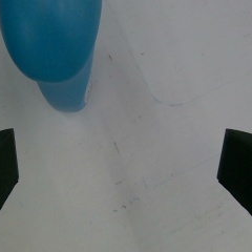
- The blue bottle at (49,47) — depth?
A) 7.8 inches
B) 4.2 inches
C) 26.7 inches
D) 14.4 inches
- B
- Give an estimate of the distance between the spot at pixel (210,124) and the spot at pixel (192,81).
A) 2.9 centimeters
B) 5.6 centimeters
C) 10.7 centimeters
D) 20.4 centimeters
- B
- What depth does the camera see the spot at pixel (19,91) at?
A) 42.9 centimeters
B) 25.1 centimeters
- B
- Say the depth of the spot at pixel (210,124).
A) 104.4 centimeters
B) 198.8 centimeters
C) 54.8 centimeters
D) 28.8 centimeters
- D
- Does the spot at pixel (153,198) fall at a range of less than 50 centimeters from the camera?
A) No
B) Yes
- B
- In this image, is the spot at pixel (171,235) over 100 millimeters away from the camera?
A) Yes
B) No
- A
